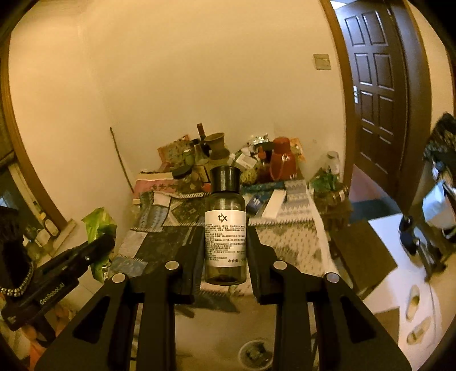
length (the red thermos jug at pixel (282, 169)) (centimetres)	16.5
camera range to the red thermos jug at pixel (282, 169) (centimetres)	62.4
